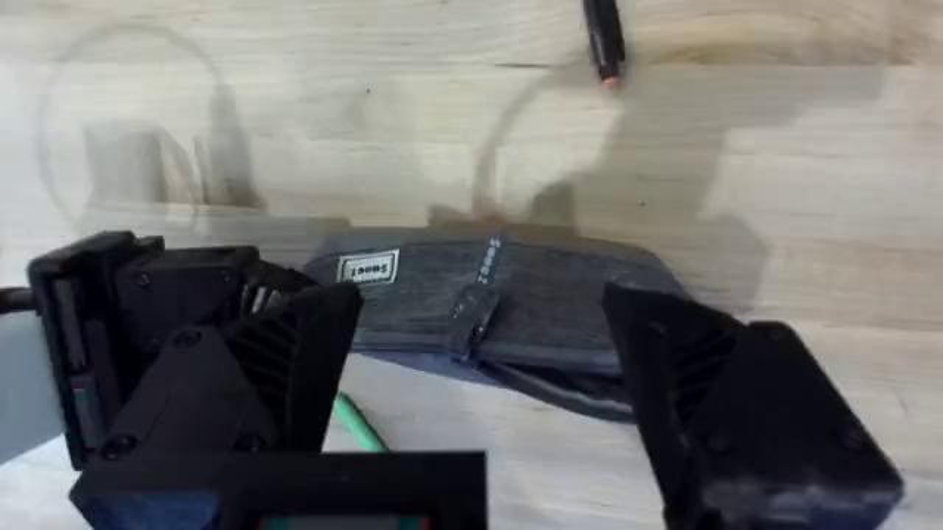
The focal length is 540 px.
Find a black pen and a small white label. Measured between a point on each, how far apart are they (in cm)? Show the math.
Black pen: at (607, 44), depth ≈ 28.3 cm
Small white label: at (361, 267), depth ≈ 29.9 cm
Offset in the image plane ≈ 17.7 cm
Depth offset = 29.9 - 28.3 = 1.6 cm
Straight-line distance = √(offset in the image plane² + depth offset²) = √(17.7² + 1.6²) = 17.8 cm
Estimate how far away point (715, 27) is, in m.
0.279
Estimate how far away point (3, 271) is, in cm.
41.0
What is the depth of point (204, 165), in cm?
35.7
